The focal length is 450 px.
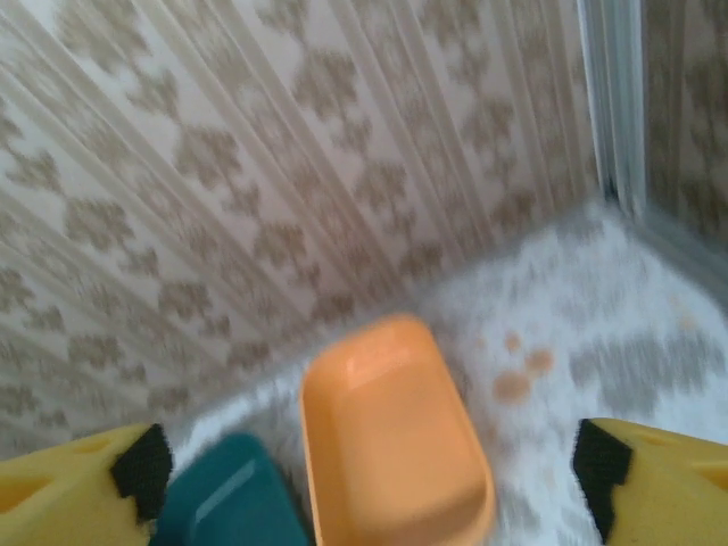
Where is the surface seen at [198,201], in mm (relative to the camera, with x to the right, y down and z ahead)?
(-183, -77, 479)

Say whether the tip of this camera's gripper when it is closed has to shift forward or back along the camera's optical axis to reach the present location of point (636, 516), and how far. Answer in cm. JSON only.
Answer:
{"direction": "back", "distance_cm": 1.8}

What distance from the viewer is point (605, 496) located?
84mm

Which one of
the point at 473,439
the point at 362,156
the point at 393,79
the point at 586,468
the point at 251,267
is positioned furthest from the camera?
the point at 251,267

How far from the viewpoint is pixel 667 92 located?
1.465 ft

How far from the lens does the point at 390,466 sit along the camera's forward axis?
0.458 meters

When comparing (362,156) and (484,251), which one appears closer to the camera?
(362,156)

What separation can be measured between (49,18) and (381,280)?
43.5 cm

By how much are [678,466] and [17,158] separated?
1.723 feet

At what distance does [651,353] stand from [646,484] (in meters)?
0.422

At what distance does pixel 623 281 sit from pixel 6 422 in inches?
32.01

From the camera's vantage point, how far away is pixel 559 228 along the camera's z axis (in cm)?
57.2

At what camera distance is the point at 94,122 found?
407 millimetres

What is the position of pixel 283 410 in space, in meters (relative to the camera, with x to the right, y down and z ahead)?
(-0.109, 0.178, 0.576)

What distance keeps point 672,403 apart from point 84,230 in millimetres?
598

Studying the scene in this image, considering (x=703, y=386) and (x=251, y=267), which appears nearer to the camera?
(x=703, y=386)

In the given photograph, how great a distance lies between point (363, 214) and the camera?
0.542m

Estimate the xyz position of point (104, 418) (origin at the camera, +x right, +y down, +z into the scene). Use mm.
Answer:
(-386, 213, 645)

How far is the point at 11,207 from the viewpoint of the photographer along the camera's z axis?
43.5 cm

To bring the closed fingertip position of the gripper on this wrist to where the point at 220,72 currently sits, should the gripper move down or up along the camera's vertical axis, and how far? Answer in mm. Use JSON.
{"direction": "up", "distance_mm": 220}

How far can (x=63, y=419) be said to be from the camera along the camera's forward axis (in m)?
0.626

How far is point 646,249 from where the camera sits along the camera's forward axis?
0.499 meters

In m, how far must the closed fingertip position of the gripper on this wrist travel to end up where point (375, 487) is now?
0.402

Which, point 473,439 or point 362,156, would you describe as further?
point 362,156

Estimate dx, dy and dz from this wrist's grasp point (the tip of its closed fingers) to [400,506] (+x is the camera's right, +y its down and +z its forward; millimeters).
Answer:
(31, 192, 335)

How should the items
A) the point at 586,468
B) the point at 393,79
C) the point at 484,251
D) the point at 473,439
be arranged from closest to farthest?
the point at 586,468, the point at 473,439, the point at 393,79, the point at 484,251

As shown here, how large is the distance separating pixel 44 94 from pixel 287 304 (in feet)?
1.113
